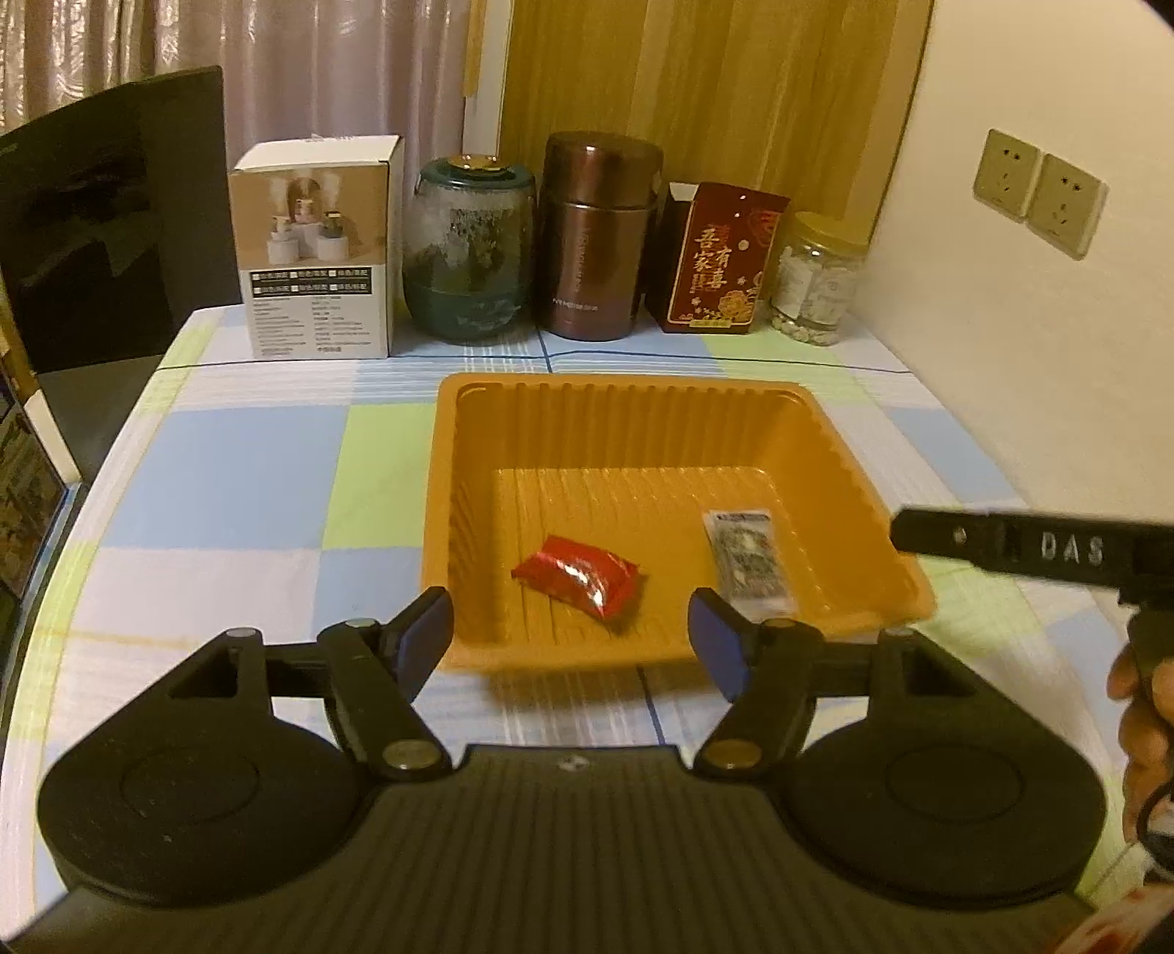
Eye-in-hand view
Find the true width of the red candy. (Unit: cm)

3.4 cm.

Range to the orange tray? (Unit: cm)

39.7 cm.

The length of the red candy is what? (Unit: cm)

5.8 cm.

Please tell me the depth of the red candy as seen from the camera. (Unit: cm)

28.9 cm.

